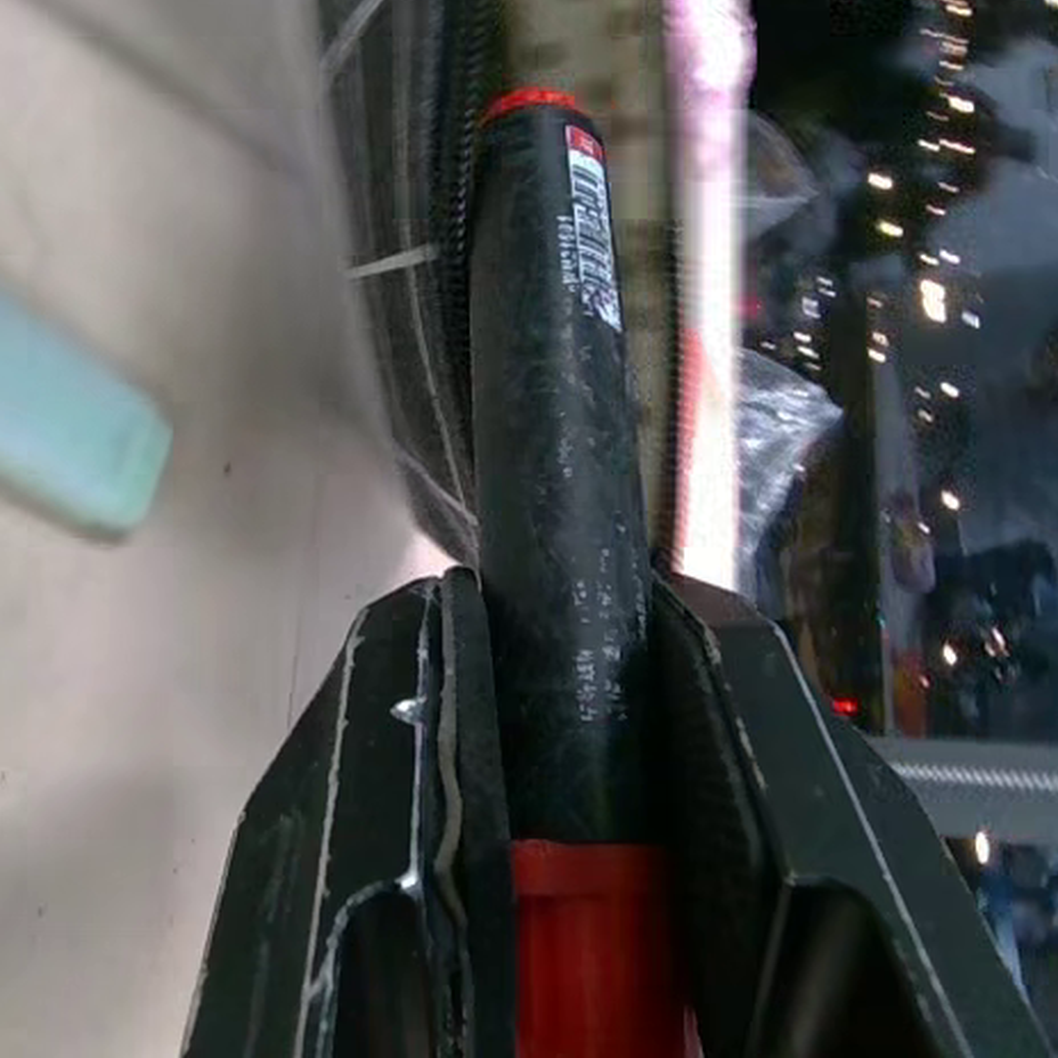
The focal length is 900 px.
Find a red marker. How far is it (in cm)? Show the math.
Pixel: (562, 534)
Edge pixels: (483, 583), (651, 570)
Apparent size = sqrt((651 - 483)**2 + (583 - 570)**2) = 169 px
Physical size ~ 1.6 cm
Depth = focal length * physical size / apparent size = 900 * 1.6 / 169 = 8.5 cm
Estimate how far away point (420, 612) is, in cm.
8.2
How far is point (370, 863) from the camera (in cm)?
5.8
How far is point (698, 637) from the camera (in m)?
0.074
